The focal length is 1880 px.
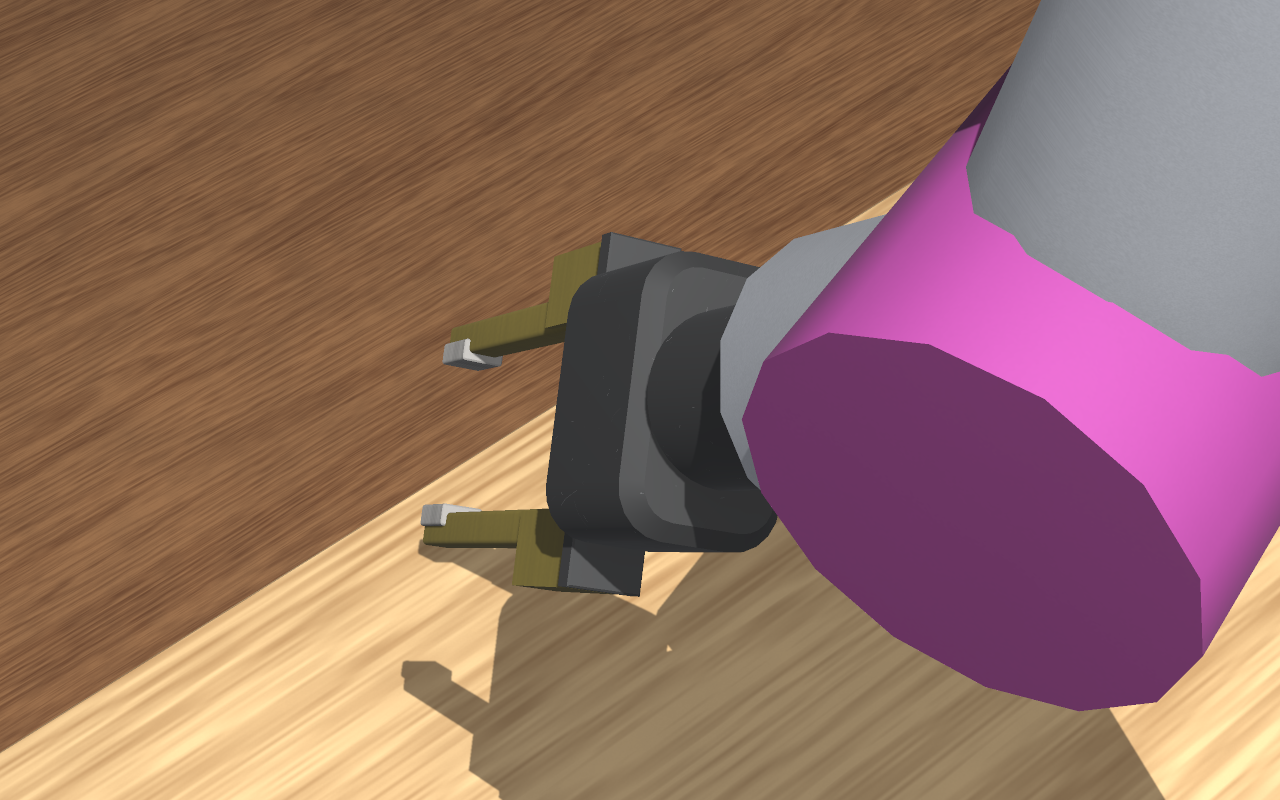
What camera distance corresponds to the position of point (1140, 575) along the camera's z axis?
0.273 m

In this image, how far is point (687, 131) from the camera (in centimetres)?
192.7

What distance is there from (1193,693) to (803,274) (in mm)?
471

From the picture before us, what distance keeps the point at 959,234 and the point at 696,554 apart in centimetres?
53.2

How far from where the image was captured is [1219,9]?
0.780 feet

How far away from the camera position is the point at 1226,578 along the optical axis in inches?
10.87

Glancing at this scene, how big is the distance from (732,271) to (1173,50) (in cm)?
19.0

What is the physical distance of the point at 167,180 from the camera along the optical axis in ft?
6.297

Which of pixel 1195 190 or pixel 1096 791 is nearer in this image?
pixel 1195 190

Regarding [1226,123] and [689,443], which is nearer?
[1226,123]

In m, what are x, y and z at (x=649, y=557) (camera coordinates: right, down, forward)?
(0.004, 0.068, 0.808)

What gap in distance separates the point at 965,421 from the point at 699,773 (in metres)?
0.492

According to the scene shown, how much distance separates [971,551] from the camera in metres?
0.295

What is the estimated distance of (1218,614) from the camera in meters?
0.278

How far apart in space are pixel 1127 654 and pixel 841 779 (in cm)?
46.2

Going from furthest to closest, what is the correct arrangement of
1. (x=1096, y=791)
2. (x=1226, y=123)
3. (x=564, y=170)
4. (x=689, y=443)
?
(x=564, y=170), (x=1096, y=791), (x=689, y=443), (x=1226, y=123)

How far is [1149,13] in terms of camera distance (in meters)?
0.245

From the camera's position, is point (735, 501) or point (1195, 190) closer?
point (1195, 190)

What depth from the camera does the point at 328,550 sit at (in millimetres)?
818

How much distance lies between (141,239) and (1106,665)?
1.685 metres

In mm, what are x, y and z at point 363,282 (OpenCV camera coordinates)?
(-267, -113, 1817)

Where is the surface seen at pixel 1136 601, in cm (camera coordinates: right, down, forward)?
(7.3, 3.0, 27.8)

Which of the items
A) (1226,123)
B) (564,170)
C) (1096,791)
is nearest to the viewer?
(1226,123)
